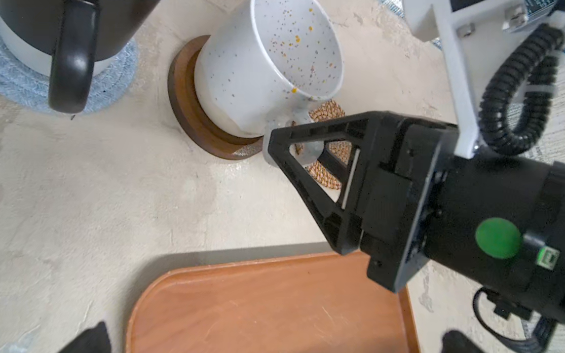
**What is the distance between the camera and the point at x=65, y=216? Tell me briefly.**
The point at x=65, y=216 is at a depth of 0.206 m.

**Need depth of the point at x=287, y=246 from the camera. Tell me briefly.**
The depth of the point at x=287, y=246 is 0.314 m.

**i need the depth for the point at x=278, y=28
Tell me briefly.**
The point at x=278, y=28 lies at roughly 0.267 m from the camera.

